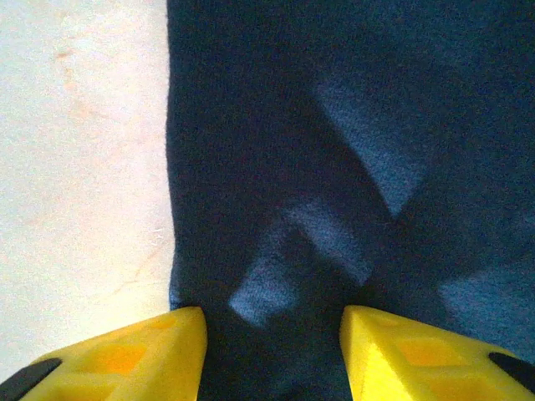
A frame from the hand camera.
### what in-plane offset gets the end effector aligned with the cloth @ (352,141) in the wrist cam view
a. right: 18 mm, up: 51 mm
b. right: 18 mm, down: 51 mm
a.

